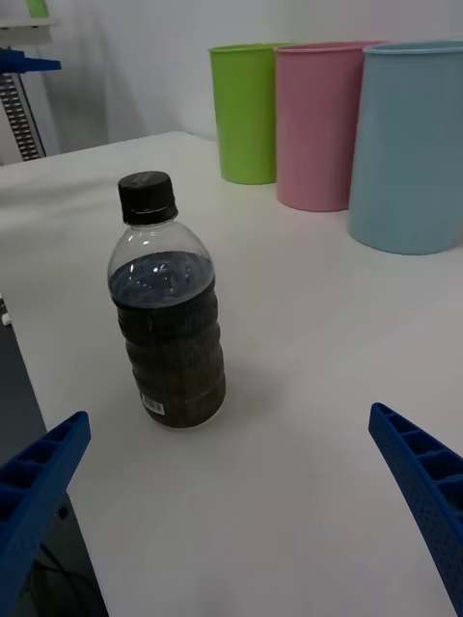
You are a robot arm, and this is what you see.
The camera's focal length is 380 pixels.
Let me know the depth of the spot at column 245, row 237. A rough figure will do.

22 inches

please estimate depth for the spot at column 271, row 505
A rough figure will do.

9 inches

Tell me how far into the scene the bottle @ column 168, row 302 sits, measured from the camera. A rough figure will do.

9 inches

What's the range from the camera to the spot at column 200, row 81? A rough figure will do.

38 inches

